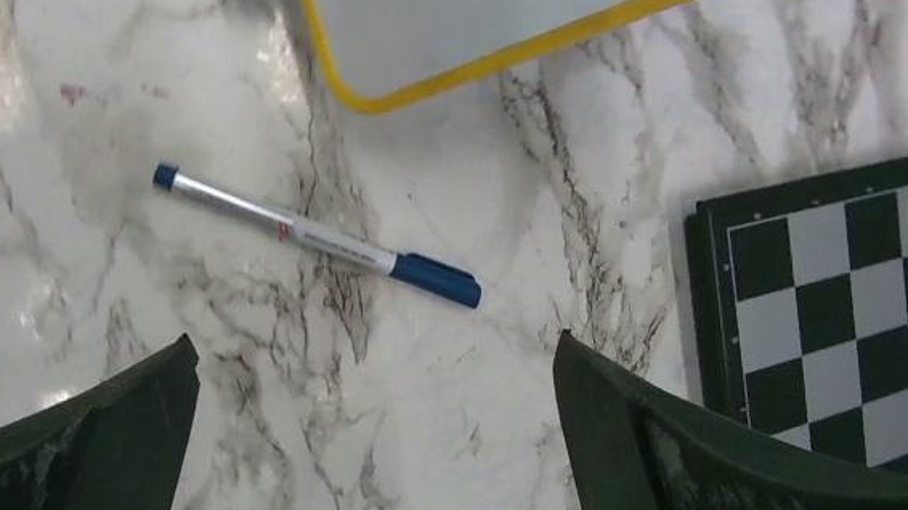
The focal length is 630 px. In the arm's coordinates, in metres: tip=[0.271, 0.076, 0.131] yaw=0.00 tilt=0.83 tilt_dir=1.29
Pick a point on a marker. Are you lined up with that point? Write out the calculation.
Marker: at (432, 276)
Spot straight below the gripper: (301, 302)
Error right in the picture ≈ 0.053 m
Error up in the picture ≈ 0.010 m
Picture right, in the arm's axes = (cos(yaw), sin(yaw)) = (cos(0.00), sin(0.00)) = (1.000, 0.000)
Picture up, in the arm's axes = (-sin(yaw), cos(yaw)) = (0.000, 1.000)
Move = error right · picture right + error up · picture up = 0.053 · (1.000, 0.000) + 0.010 · (0.000, 1.000) = (0.053, 0.010) m
New position = tip + move = (0.271, 0.076) + (0.053, 0.010) = (0.324, 0.086) m
Distance to move = √(0.053² + 0.010²) = 0.054 m
Lined up (within 0.02 m)? 0.054 ≥ 0.02, so no
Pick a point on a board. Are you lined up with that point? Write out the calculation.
Board: at (799, 263)
Spot straight below the gripper: (301, 302)
Error right in the picture ≈ 0.240 m
Error up in the picture ≈ 0.010 m
Picture right, in the arm's axes = (cos(yaw), sin(yaw)) = (cos(0.00), sin(0.00)) = (1.000, 0.000)
Picture up, in the arm's axes = (-sin(yaw), cos(yaw)) = (0.000, 1.000)
Move = error right · picture right + error up · picture up = 0.240 · (1.000, 0.000) + 0.010 · (0.000, 1.000) = (0.240, 0.010) m
New position = tip + move = (0.271, 0.076) + (0.240, 0.010) = (0.511, 0.086) m
Distance to move = √(0.240² + 0.010²) = 0.240 m
Lined up (within 0.02 m)? 0.240 ≥ 0.02, so no
